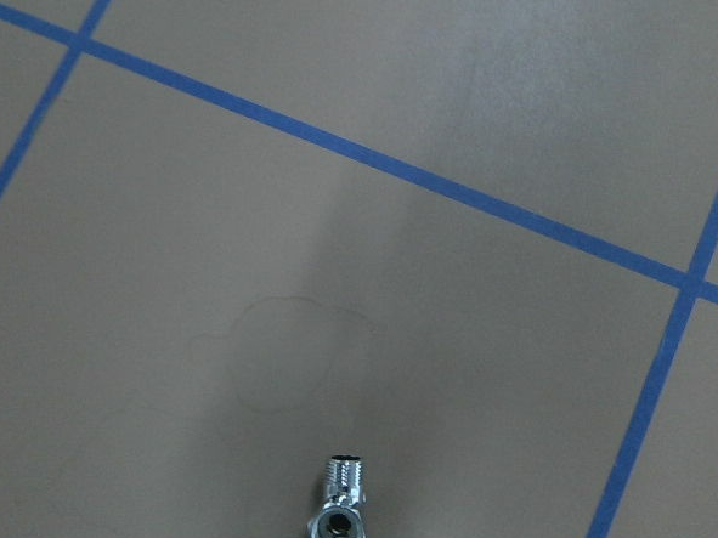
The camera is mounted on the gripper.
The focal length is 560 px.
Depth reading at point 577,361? 12.4 in
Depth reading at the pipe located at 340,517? 10.4 in
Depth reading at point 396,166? 13.2 in
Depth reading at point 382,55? 13.5 in
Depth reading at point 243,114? 13.5 in
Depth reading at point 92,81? 13.8 in
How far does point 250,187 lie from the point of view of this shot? 13.3 in
